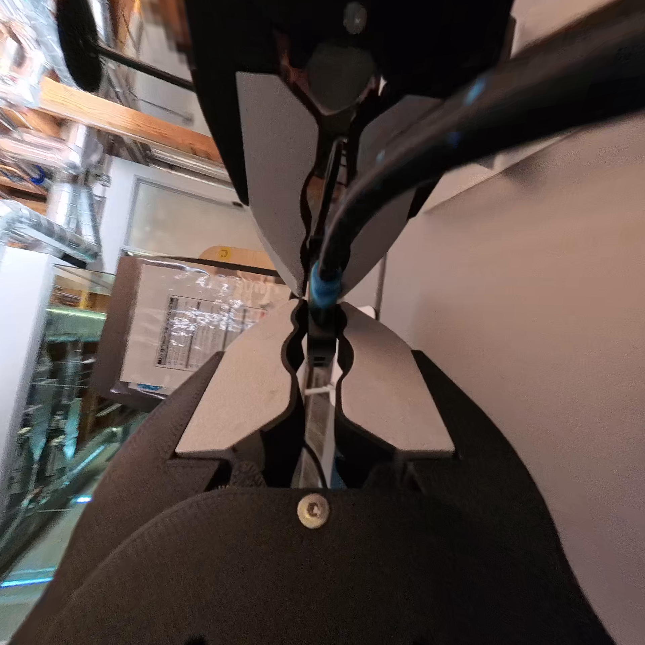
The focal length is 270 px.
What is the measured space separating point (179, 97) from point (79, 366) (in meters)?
4.336

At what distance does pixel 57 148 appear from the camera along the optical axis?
2443mm

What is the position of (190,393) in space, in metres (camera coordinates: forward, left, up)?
(0.078, 0.038, -0.020)

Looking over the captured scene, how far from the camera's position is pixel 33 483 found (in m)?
2.846

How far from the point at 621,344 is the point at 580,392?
0.146 ft

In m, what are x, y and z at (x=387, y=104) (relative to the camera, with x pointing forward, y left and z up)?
(0.089, -0.021, 0.072)

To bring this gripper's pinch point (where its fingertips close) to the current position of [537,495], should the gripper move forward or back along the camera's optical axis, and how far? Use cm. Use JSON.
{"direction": "back", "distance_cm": 8.8}

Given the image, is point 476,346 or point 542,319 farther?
point 476,346

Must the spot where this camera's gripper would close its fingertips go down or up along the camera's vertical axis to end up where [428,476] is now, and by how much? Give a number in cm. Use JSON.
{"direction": "down", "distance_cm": 4.2}

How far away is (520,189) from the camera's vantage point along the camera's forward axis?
289 millimetres

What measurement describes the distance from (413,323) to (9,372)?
3.083 m

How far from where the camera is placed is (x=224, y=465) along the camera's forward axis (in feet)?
0.201

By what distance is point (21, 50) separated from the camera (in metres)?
2.138

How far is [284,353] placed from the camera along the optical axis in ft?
0.305

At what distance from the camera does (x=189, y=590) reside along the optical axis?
0.040 metres

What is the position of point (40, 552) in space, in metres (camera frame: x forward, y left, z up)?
(3.225, 3.357, -2.740)

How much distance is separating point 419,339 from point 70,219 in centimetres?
377.0

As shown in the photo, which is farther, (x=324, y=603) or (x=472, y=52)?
(x=472, y=52)

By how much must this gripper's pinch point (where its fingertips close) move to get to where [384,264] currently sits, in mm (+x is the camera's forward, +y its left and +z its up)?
(384, -122, 105)

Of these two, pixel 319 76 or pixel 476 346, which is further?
pixel 476 346

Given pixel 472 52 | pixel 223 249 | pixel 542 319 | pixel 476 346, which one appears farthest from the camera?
pixel 223 249

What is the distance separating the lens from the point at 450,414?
73 millimetres

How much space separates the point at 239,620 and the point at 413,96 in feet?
0.431

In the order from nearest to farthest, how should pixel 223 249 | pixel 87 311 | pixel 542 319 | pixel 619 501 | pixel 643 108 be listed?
pixel 643 108, pixel 619 501, pixel 542 319, pixel 223 249, pixel 87 311

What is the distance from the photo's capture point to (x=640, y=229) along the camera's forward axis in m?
0.197

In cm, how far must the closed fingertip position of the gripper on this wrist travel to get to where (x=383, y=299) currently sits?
38.7

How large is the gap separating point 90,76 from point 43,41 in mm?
1502
